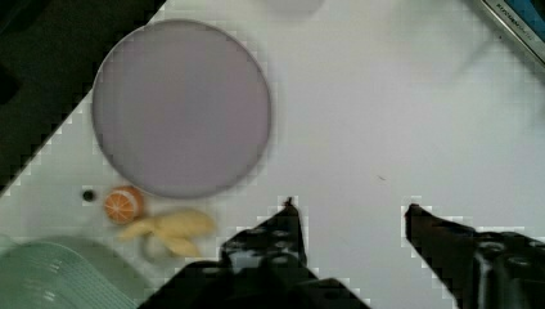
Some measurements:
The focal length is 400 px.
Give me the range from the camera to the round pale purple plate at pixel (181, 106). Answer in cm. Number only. 50.4
